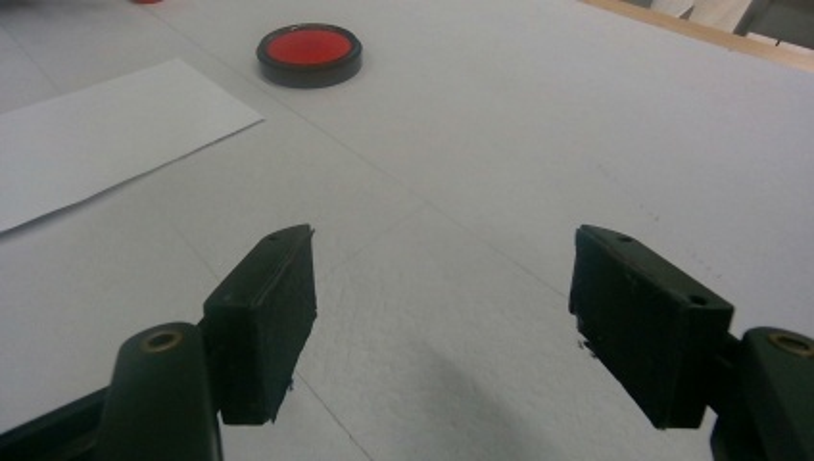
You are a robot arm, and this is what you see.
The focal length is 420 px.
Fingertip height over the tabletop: 4.8 centimeters
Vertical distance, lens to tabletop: 13.5 centimeters
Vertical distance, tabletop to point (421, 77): 0.0 centimeters
